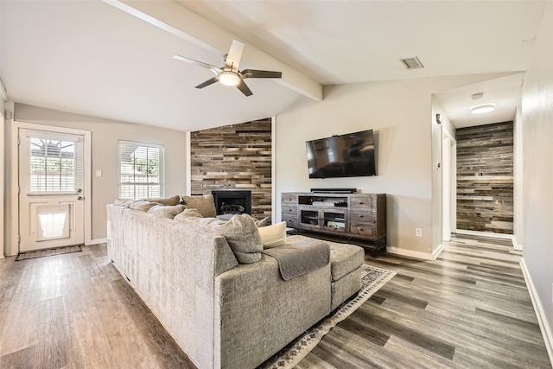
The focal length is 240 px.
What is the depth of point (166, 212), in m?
2.068
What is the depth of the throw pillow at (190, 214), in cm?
186.9
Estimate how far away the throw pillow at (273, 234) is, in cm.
175.6
